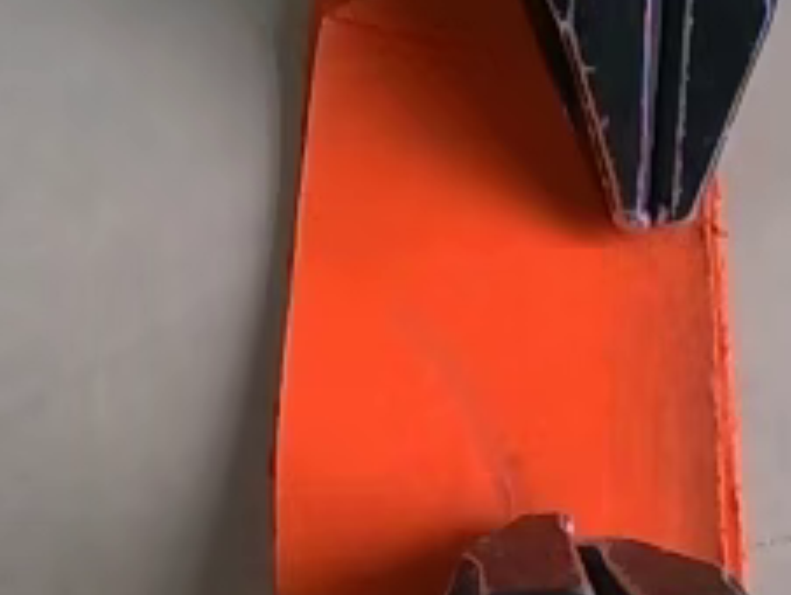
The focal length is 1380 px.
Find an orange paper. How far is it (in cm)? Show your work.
Location: (502, 355)
Opposite edges: (294, 272), (724, 297)
Apparent size = √((724 - 294)² + (297 - 272)²) = 431 px
Physical size ≈ 3.7 cm
Depth = focal length × physical size / apparent size = 1380 × 3.7 / 431 = 11.8 cm
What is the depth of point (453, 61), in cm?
12.5
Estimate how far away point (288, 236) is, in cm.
11.7
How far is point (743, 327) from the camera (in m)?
0.119
